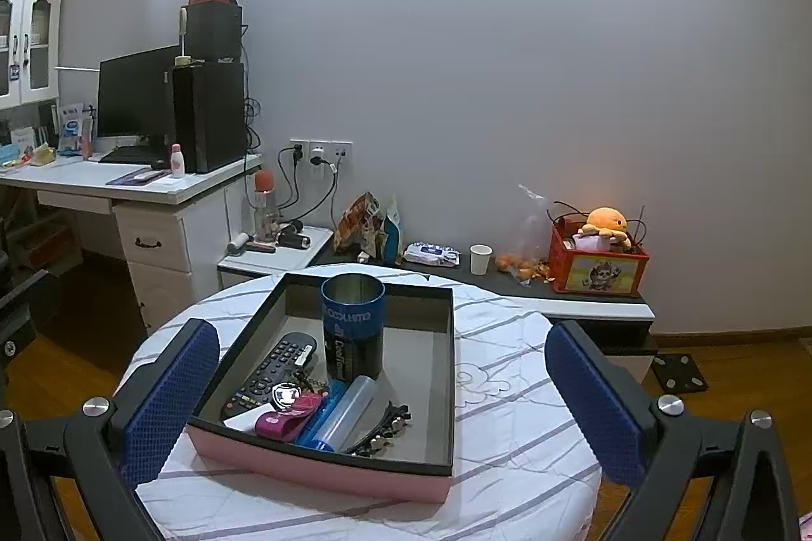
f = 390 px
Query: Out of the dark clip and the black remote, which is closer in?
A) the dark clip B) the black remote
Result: A)
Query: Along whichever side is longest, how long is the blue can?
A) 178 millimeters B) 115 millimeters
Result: B)
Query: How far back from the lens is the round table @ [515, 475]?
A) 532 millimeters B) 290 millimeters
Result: B)
